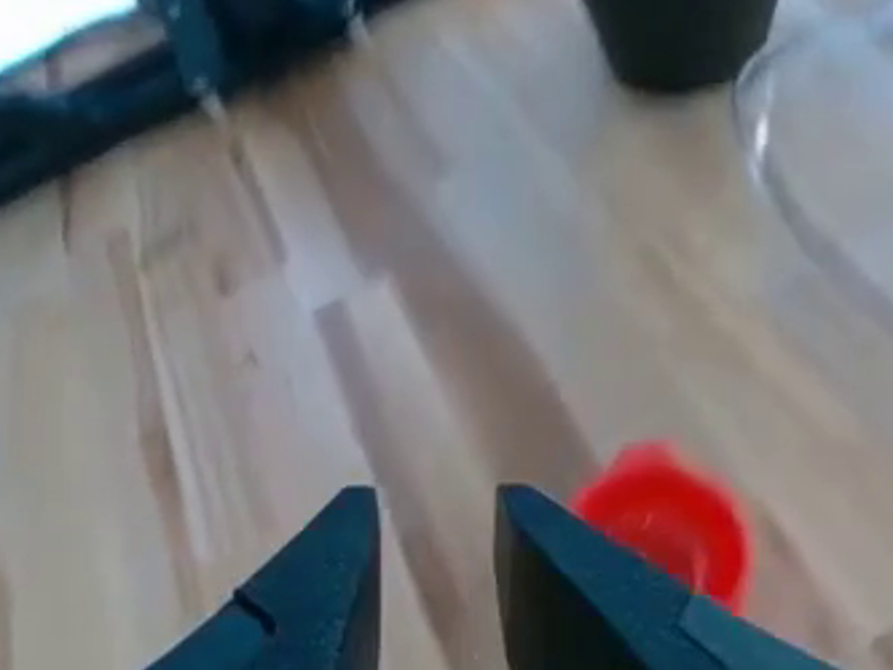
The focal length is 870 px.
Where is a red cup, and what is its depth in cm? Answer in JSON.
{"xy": [663, 513], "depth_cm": 31.1}
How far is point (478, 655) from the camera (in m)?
0.324
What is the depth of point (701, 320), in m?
0.372
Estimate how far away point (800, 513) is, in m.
0.314
